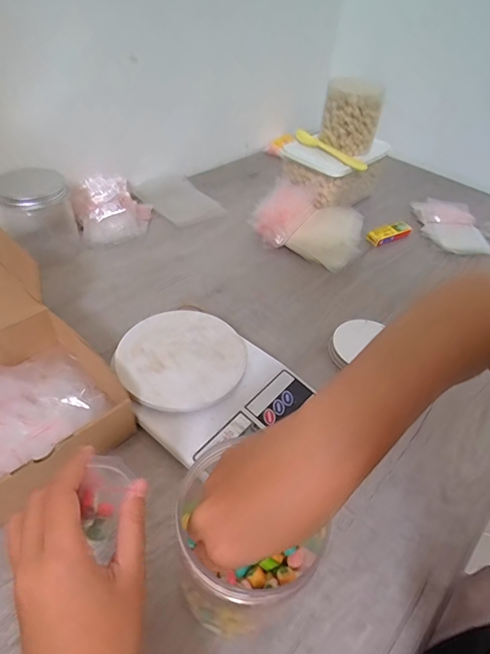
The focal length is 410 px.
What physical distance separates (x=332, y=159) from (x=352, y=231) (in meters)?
0.138

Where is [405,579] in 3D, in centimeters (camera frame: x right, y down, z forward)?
(12.9, 20.3, 32.6)

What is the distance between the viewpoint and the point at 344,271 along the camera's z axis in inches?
24.19

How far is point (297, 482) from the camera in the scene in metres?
0.208

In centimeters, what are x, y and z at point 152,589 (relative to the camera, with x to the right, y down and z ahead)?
(-7.0, 19.7, 30.5)

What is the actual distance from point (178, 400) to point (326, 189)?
1.543 feet

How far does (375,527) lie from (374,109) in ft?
1.971

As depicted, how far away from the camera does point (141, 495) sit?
10.05 inches

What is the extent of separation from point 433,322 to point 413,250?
465mm

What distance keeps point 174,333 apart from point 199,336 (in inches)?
1.08

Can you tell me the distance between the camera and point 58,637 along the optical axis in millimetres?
195

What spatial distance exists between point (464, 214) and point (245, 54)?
21.43 inches

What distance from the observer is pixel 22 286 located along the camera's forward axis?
0.461 meters

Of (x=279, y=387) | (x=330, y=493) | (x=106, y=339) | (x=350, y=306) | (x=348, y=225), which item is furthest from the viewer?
(x=348, y=225)

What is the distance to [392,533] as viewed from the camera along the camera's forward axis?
351 millimetres

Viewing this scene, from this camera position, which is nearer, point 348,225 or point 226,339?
point 226,339

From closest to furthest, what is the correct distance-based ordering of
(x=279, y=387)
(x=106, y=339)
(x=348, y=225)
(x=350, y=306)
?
(x=279, y=387), (x=106, y=339), (x=350, y=306), (x=348, y=225)

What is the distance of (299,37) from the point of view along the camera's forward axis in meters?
0.756

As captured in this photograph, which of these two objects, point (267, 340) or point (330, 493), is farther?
point (267, 340)

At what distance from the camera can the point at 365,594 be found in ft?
1.037

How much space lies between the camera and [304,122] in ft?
2.781

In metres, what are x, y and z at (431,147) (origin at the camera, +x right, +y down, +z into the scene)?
(0.376, -0.363, 0.819)
